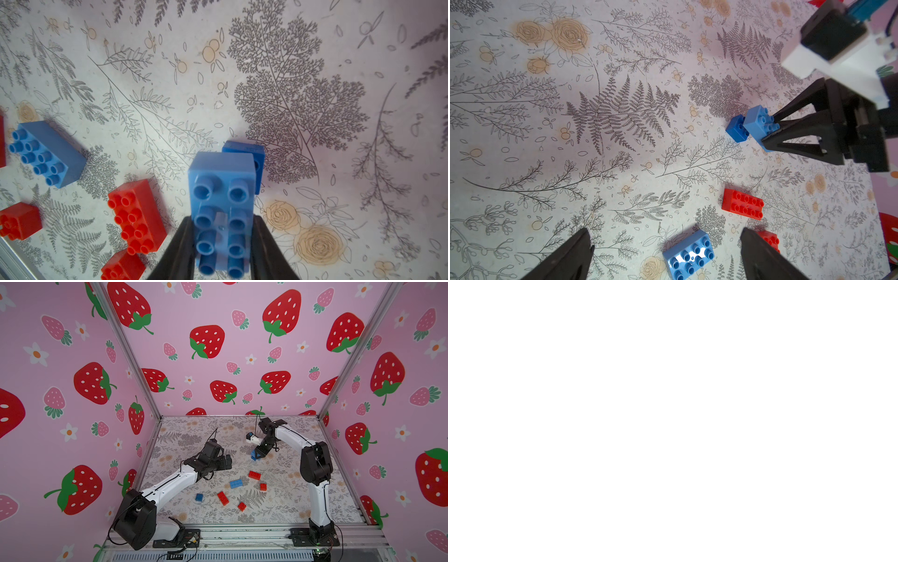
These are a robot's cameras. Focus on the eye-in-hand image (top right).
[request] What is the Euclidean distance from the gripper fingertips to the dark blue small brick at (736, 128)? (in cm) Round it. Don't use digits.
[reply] Twenty-one centimetres
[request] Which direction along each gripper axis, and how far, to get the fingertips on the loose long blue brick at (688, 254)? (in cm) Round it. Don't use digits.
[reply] Right three centimetres, down eleven centimetres, forward five centimetres
